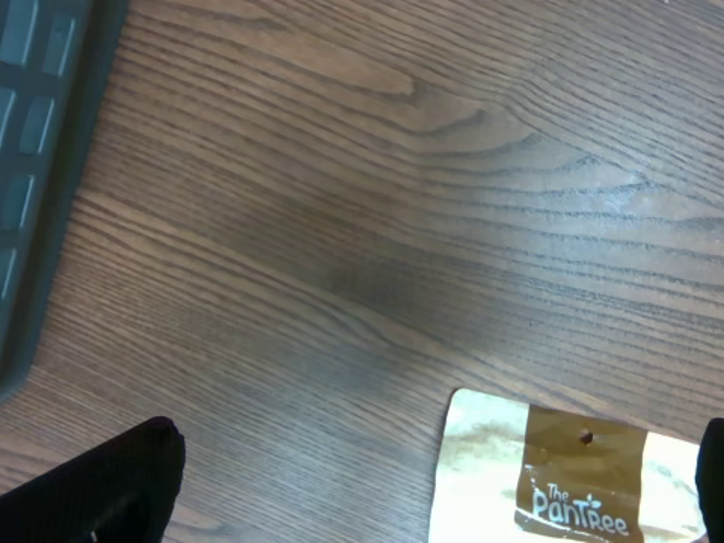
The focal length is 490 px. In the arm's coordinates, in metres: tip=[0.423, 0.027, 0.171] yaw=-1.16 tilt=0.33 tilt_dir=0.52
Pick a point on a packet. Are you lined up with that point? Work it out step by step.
Packet: at (549, 474)
Spot straight below the gripper: (443, 293)
Error right in the picture ≈ 0.063 m
Error up in the picture ≈ -0.105 m
Picture right, in the arm's axes = (cos(yaw), sin(yaw)) = (cos(-1.16), sin(-1.16)) = (0.399, -0.917)
Picture up, in the arm's axes = (-sin(yaw), cos(yaw)) = (0.917, 0.399)
Move = error right * picture right + error up * picture up = 0.063 * (0.399, -0.917) + (-0.105) * (0.917, 0.399) = (-0.071, -0.100) m
Goal = tip + move = (0.423, 0.027) + (-0.071, -0.100) = (0.352, -0.073) m
Distance to move = sqrt((-0.071)^2 + (-0.100)^2) = 0.123 m
Lined up (within 0.02 m)? 0.123 >= 0.02, so no
